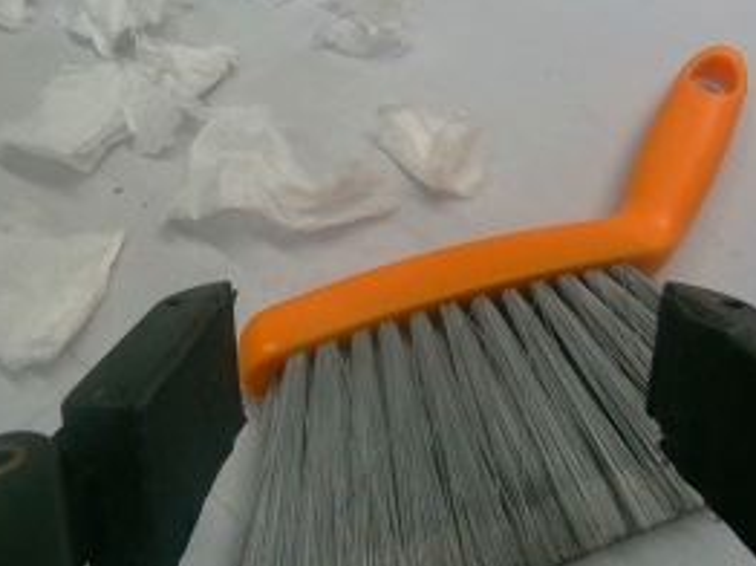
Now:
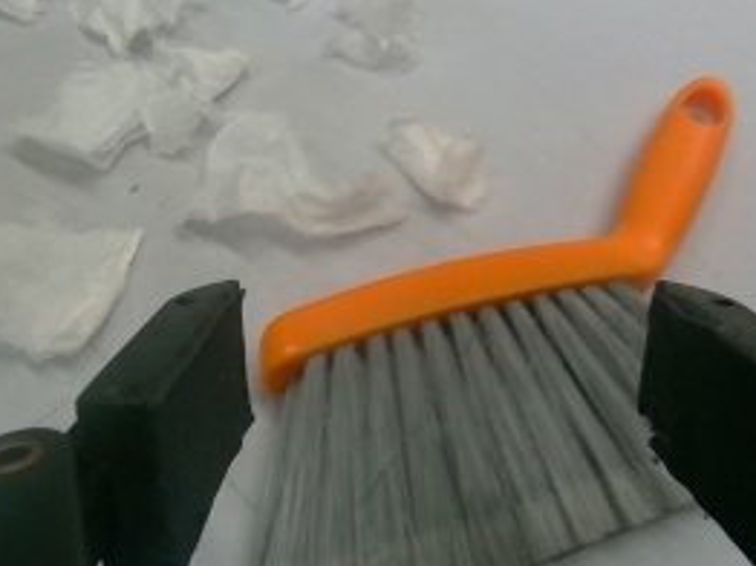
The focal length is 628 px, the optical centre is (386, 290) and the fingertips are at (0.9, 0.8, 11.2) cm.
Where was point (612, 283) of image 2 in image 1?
[617, 266]
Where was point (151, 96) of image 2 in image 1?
[134, 95]
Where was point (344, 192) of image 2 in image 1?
[329, 182]
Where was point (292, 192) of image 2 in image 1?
[275, 185]
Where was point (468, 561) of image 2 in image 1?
out of view
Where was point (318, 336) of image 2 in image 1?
[301, 332]
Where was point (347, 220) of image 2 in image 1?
[335, 212]
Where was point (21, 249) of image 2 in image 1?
out of view
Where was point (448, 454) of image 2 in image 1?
[438, 456]
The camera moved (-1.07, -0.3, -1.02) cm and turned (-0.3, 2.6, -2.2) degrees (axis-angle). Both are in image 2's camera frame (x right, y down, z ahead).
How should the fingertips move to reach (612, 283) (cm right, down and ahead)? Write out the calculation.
Same point in image 1: (617, 266)
Lens distortion: small
Without the rotation = (617, 266) rotated by (0.3, -2.6, 2.2) degrees = (586, 271)
Disparity in x = 586 − 612 = -26 px
Pixels from centre = 586 − 386 = 200 px
Depth = (focal length × move right − pixels from centre × move ahead) ÷ disparity = (628 × (-1.07) − 200 × (-1.02)) ÷ (-26) = (-671.96 − (-204)) ÷ (-26) = -467.96 ÷ (-26) = 18.0 cm
Right of the camera = (x − centre x) × depth ÷ focal length = (612 − 386) × 18.0 ÷ 628 = 6.5 cm
Down from the camera = (y − centre y) × depth ÷ focal length = (283 − 290) × 18.0 ÷ 628 = -0.2 cm
Offset = (right, down, depth) − fingertips = (6.5, -0.2, 18.0) − (0.9, 0.8, 11.2) = (5.6, -1.0, 6.8) cm
Would closing now pinch that exact spot? no
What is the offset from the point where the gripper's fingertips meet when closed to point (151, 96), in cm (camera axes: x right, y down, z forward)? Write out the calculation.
Same point in image 1: (134, 95)
Lens distortion: small
Without the rotation = (134, 95) rotated by (0.3, -2.6, 2.2) degrees = (108, 77)
Disparity in x = 108 − 151 = -43 px
Pixels from centre = 108 − 386 = -278 px
Depth = (focal length × move right − pixels from centre × move ahead) ÷ disparity = (628 × (-1.07) − (-278) × (-1.02)) ÷ (-43) = (-671.96 − 283.56) ÷ (-43) = -955.52 ÷ (-43) = 22.2 cm
Right of the camera = (x − centre x) × depth ÷ focal length = (151 − 386) × 22.2 ÷ 628 = -8.3 cm
Down from the camera = (y − centre y) × depth ÷ focal length = (96 − 290) × 22.2 ÷ 628 = -6.9 cm
Offset = (right, down, depth) − fingertips = (-8.3, -6.9, 22.2) − (0.9, 0.8, 11.2) = (-9.2, -7.7, 11.0) cm
Would closing now pinch that exact spot? no
